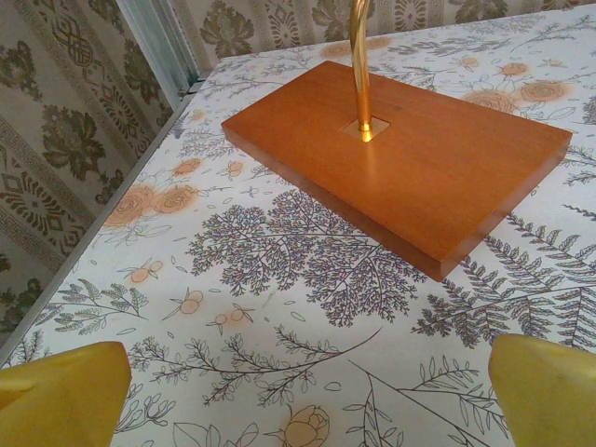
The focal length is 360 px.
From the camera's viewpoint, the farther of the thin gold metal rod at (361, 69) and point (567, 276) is the thin gold metal rod at (361, 69).
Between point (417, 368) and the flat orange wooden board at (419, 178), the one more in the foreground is point (417, 368).
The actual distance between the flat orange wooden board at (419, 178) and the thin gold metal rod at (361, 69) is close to 7 centimetres.
